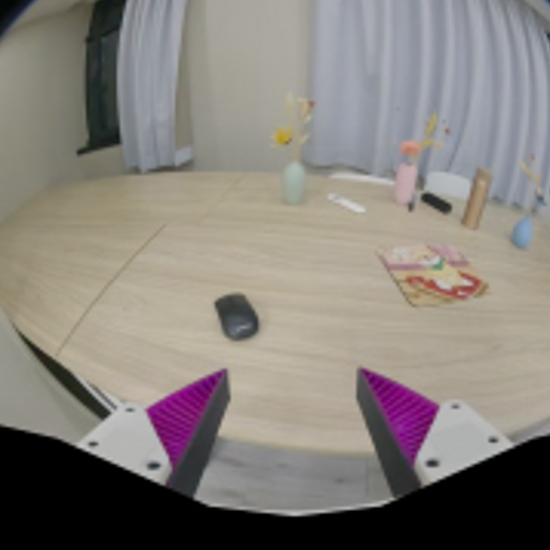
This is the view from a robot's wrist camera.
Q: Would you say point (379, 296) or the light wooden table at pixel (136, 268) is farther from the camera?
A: The light wooden table at pixel (136, 268).
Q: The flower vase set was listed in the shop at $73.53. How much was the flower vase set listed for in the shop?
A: The flower vase set was listed at $73.53.
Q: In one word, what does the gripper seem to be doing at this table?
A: Reaching
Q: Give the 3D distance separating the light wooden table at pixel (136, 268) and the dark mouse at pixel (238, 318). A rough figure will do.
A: ~32cm
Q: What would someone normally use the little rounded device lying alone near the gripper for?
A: Controlling a computer's cursor
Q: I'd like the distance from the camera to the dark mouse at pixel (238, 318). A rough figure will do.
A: The camera is 41cm from the dark mouse at pixel (238, 318).
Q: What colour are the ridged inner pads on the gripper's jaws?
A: Bright purple or magenta
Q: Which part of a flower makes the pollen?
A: The anther, on the stamen
